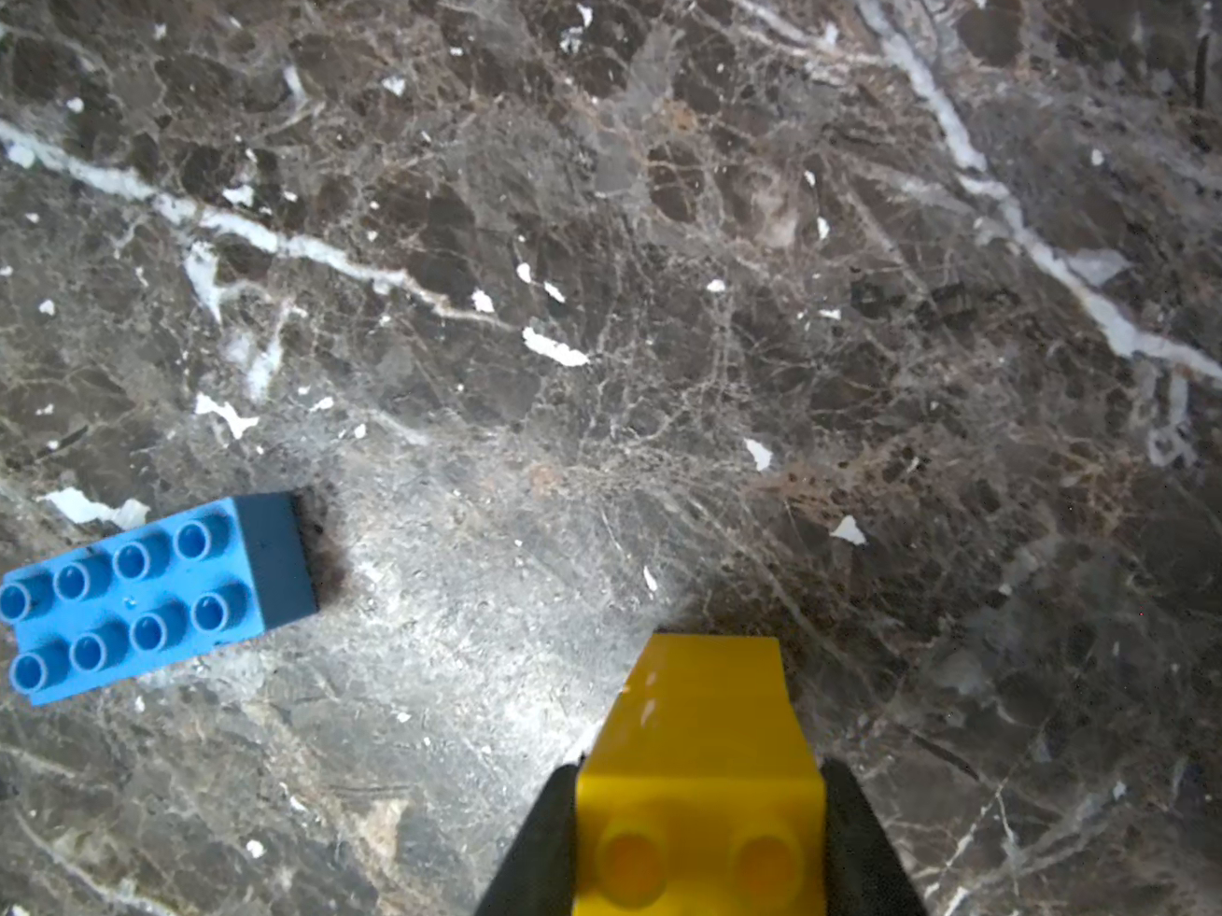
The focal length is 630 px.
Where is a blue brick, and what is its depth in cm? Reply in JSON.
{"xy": [154, 597], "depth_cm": 15.2}
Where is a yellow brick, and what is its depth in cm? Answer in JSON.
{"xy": [699, 714], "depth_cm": 10.6}
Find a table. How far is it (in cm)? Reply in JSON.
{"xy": [770, 249], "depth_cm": 15.8}
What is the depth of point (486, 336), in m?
0.164
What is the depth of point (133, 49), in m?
0.175
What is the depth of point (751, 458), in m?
0.157
